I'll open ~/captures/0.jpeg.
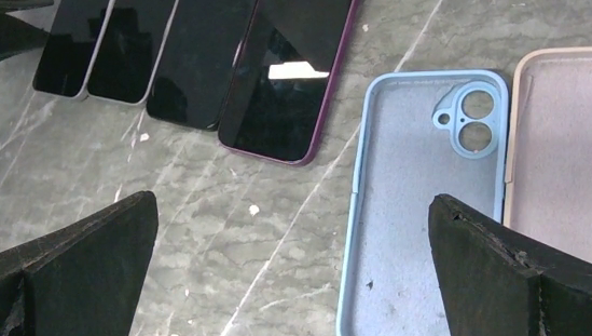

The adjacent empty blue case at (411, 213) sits 0.247 m from the camera.
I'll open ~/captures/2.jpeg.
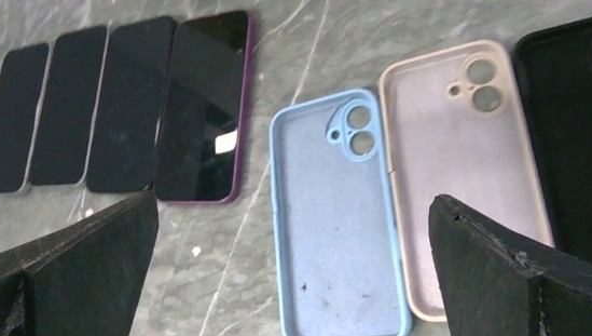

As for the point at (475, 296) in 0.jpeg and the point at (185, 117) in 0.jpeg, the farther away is the point at (185, 117) in 0.jpeg.
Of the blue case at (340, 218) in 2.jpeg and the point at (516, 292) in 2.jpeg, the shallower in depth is the point at (516, 292) in 2.jpeg.
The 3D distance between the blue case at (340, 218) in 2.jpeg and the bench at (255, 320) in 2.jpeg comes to 0.084 m.
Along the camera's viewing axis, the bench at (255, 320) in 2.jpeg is 0.298 m out.
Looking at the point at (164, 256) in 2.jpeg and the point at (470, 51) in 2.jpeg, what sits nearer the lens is the point at (470, 51) in 2.jpeg.
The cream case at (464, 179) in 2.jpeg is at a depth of 0.259 m.
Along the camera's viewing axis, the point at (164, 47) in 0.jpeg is 0.347 m out.
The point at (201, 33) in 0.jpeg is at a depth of 0.331 m.
